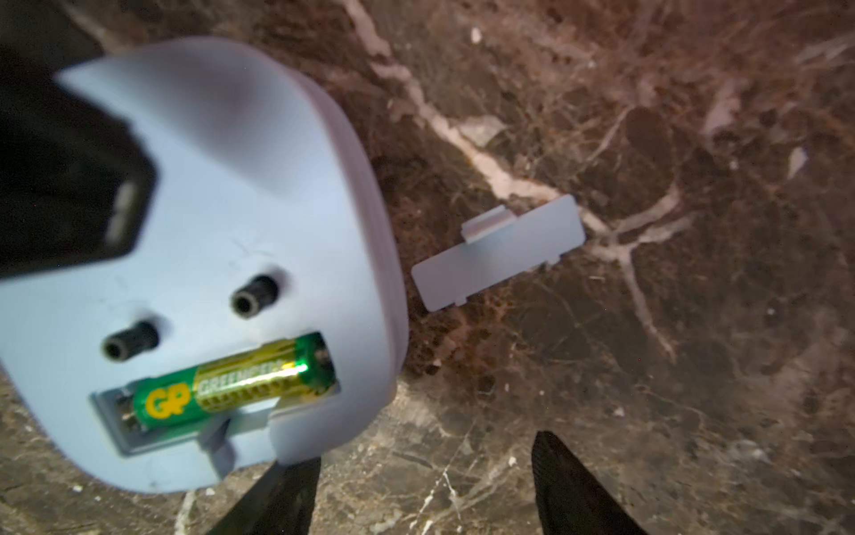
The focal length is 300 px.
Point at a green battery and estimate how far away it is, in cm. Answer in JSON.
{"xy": [286, 368], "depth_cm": 6.7}
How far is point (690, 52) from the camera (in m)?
0.090
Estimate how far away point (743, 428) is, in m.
0.117
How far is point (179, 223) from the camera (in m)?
0.060
